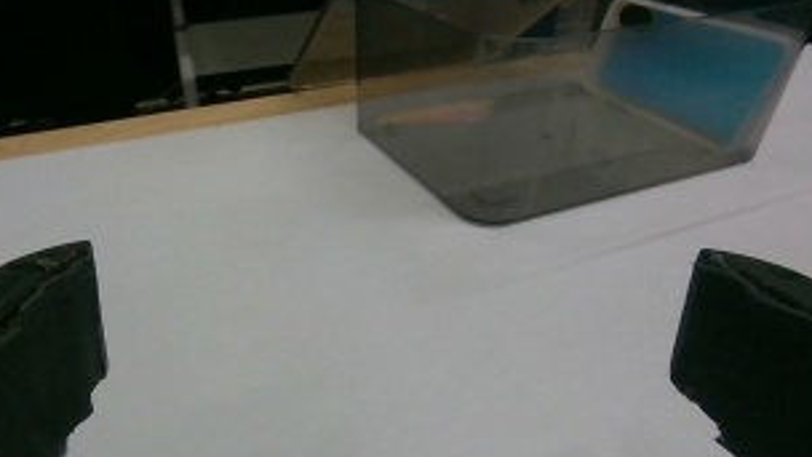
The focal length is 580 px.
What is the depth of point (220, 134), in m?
0.419
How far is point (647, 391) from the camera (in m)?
0.217
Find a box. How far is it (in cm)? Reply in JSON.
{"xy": [567, 86], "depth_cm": 27.7}
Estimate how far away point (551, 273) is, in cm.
27.7
